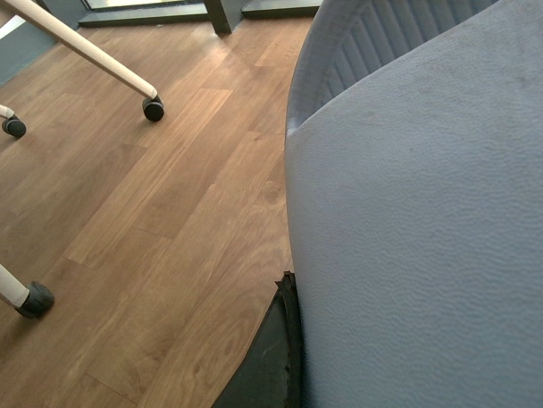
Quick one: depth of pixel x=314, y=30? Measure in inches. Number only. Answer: 3.7
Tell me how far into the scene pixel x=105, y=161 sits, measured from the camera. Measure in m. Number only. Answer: 0.906
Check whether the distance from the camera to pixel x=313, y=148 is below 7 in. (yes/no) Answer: yes
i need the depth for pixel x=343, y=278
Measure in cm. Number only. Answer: 6.9
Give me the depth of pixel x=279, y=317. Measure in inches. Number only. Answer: 2.8
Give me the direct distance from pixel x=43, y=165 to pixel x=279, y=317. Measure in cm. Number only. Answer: 109.9
